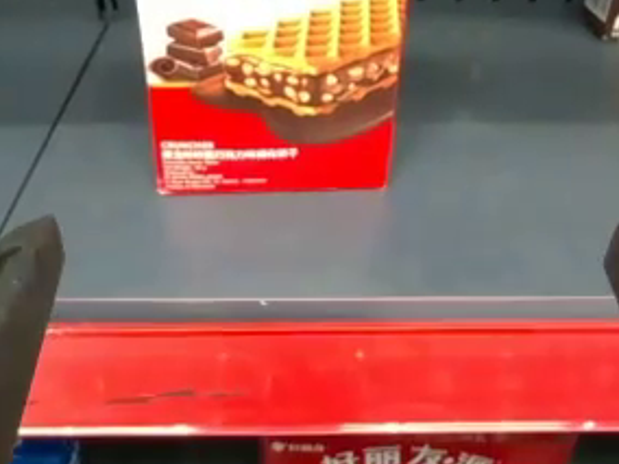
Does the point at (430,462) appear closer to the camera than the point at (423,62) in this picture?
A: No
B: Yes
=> A
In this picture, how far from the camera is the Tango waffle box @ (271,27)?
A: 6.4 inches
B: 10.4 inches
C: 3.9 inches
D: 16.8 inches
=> B
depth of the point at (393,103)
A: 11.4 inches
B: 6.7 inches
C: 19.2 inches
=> A
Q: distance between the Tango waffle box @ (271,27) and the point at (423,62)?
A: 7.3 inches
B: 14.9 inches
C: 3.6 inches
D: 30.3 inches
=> A
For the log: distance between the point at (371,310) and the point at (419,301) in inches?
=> 0.7 inches
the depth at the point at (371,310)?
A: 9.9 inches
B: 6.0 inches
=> A
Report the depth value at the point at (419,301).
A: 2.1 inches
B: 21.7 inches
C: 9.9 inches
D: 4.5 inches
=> C
